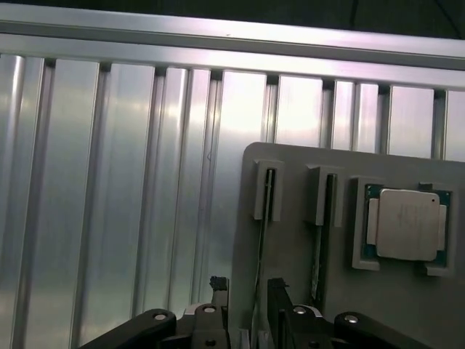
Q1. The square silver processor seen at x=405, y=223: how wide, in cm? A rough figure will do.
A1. Roughly 4 cm.

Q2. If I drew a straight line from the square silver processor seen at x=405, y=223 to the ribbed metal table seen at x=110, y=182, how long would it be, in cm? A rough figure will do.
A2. About 20 cm.

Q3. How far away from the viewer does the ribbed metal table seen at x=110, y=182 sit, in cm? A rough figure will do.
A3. About 20 cm.

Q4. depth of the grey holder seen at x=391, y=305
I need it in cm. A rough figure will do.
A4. It's roughly 19 cm from the lens.

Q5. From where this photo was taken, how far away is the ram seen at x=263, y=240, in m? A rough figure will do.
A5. Its depth is about 0.19 m.

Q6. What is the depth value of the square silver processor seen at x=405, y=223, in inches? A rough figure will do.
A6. It's about 7 in away.

